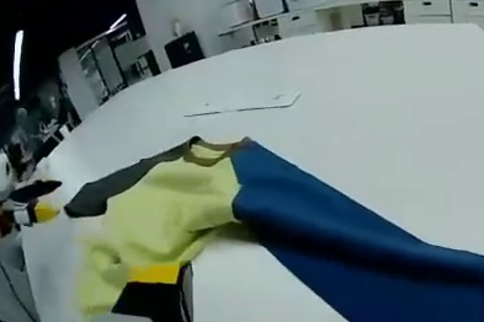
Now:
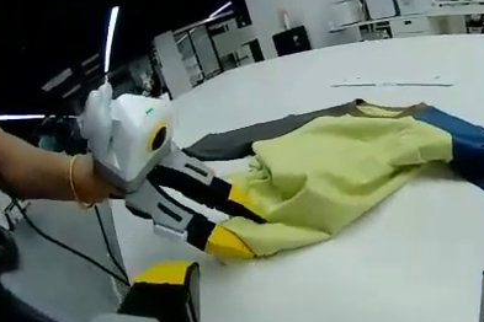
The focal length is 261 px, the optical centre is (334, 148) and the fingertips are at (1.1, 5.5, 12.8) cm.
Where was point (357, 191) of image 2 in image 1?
[163, 259]
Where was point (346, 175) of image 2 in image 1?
[150, 244]
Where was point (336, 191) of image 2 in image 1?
[145, 261]
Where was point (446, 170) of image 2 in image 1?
[242, 230]
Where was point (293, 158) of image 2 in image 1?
[117, 222]
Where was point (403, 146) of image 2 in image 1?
[196, 209]
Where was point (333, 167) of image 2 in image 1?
[141, 235]
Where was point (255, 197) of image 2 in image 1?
[95, 266]
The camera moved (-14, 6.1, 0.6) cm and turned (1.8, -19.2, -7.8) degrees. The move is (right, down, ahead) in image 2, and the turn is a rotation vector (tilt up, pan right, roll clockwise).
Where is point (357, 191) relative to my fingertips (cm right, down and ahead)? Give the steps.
Same point in image 1: (163, 259)
Lens distortion: too large to triangulate
Estimated depth ≈ 24.5 cm
Right of the camera = (x - centre x) × depth / focal length = (357 - 334) × 24.5 / 261 = 2.2 cm
Down from the camera = (y - centre y) × depth / focal length = (191 - 148) × 24.5 / 261 = 4.0 cm
Offset = (right, down, depth) - fingertips = (2.2, 4.0, 24.5) - (1.1, 5.5, 12.8) = (1.1, -1.5, 11.7) cm
Between the fingers? no
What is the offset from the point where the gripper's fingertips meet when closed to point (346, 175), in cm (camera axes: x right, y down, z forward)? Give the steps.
Same point in image 1: (150, 244)
Lens distortion: too large to triangulate
Estimated depth ≈ 25.0 cm
Right of the camera = (x - centre x) × depth / focal length = (346 - 334) × 25.0 / 261 = 1.1 cm
Down from the camera = (y - centre y) × depth / focal length = (175 - 148) × 25.0 / 261 = 2.6 cm
Offset = (right, down, depth) - fingertips = (1.1, 2.6, 25.0) - (1.1, 5.5, 12.8) = (0.0, -2.9, 12.2) cm
Between the fingers? no
